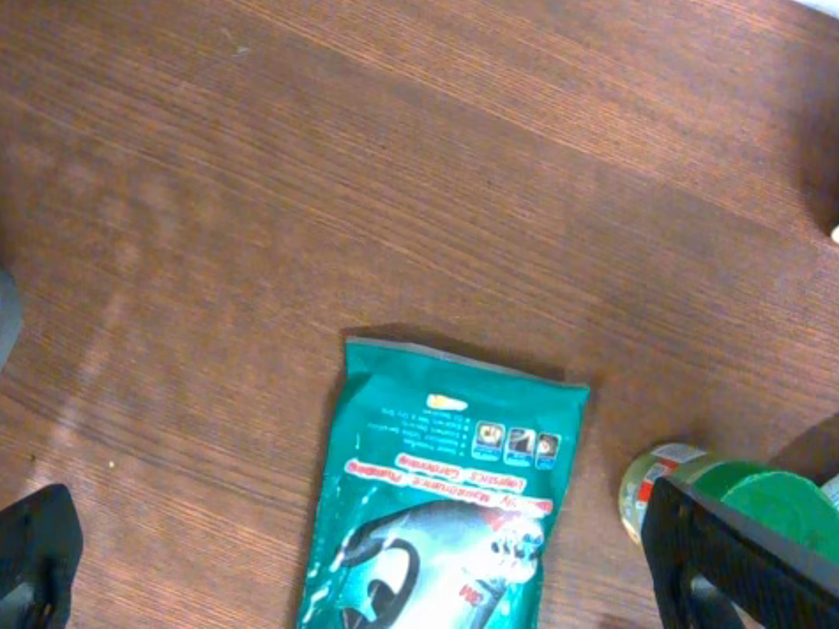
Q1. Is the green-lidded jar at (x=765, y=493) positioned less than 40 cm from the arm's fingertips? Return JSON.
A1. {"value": true}

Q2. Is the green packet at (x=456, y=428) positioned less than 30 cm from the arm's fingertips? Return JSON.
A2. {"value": true}

